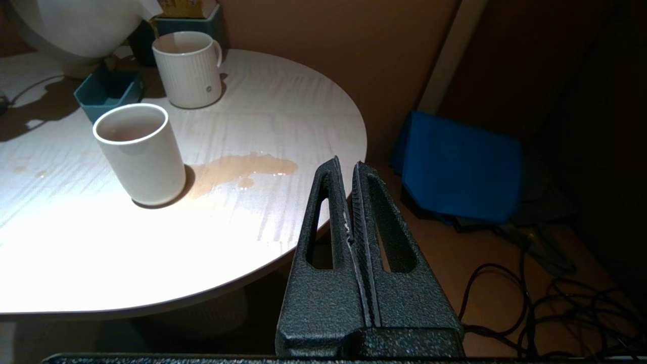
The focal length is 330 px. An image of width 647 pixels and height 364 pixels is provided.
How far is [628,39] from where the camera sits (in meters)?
0.599

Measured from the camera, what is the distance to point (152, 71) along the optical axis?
630mm

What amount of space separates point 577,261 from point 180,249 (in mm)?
788

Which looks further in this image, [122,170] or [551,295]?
[551,295]

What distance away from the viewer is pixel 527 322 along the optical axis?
589mm

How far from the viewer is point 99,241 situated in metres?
0.345

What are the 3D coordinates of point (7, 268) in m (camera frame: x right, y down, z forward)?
(-0.316, 0.084, 0.318)

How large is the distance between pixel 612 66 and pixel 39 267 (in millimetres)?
963

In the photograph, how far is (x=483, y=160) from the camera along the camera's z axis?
2.499 ft

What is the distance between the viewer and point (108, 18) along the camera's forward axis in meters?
0.443

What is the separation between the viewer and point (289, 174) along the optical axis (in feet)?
1.419

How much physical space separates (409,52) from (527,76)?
27.2 cm

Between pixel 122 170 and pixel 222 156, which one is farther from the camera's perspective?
pixel 222 156

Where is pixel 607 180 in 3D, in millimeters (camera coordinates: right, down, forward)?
(584, -7, 657)

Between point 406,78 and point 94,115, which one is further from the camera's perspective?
point 406,78

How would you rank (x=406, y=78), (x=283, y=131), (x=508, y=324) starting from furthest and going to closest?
1. (x=406, y=78)
2. (x=508, y=324)
3. (x=283, y=131)

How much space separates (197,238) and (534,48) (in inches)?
29.77

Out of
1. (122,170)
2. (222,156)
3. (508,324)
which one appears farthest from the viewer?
(508,324)

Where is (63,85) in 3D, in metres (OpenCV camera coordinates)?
(-0.471, -0.177, 0.574)

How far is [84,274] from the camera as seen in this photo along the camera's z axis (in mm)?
317

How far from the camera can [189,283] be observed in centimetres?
31.3

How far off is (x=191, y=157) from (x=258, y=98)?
18.1 centimetres

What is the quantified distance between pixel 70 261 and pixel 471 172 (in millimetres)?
745
